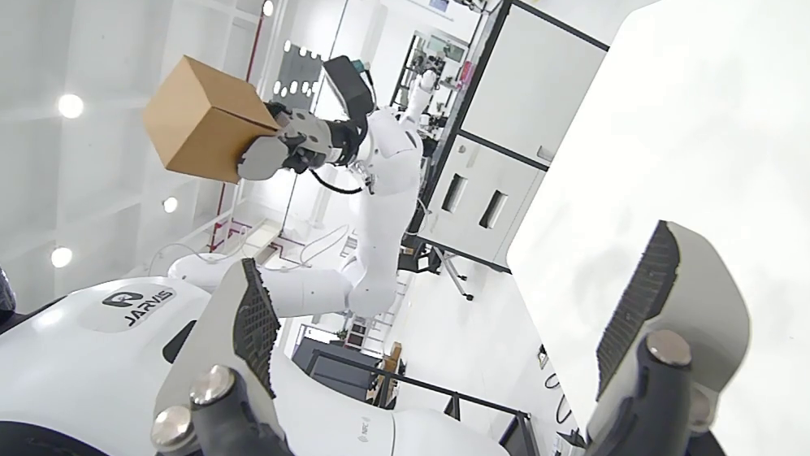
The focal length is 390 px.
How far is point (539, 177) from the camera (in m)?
1.17
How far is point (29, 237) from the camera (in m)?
3.42
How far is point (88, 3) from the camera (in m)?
3.13
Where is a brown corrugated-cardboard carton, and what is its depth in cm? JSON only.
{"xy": [205, 116], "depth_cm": 34.1}
